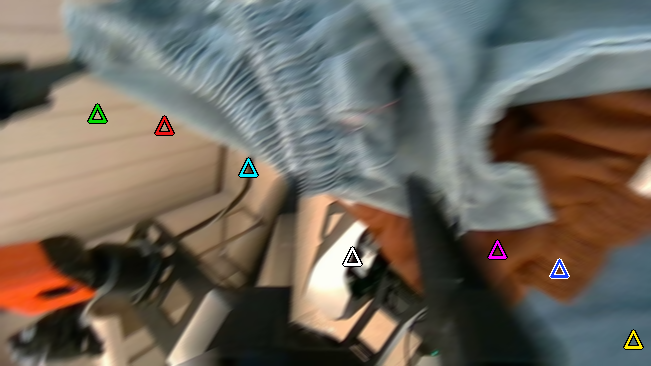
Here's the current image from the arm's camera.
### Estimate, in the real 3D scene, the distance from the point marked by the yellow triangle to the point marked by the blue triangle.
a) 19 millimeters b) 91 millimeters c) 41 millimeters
b) 91 millimeters

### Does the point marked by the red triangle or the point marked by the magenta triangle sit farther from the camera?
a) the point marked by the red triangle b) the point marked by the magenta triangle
a) the point marked by the red triangle

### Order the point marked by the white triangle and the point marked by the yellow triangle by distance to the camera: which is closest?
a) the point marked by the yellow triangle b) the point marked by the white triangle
a) the point marked by the yellow triangle

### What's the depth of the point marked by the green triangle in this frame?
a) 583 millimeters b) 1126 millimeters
b) 1126 millimeters

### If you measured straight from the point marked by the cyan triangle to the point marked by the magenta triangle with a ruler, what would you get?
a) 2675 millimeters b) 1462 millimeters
b) 1462 millimeters

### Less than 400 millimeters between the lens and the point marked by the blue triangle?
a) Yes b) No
a) Yes

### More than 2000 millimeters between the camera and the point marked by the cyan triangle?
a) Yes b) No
b) No

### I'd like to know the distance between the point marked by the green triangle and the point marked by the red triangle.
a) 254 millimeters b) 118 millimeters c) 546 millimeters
a) 254 millimeters

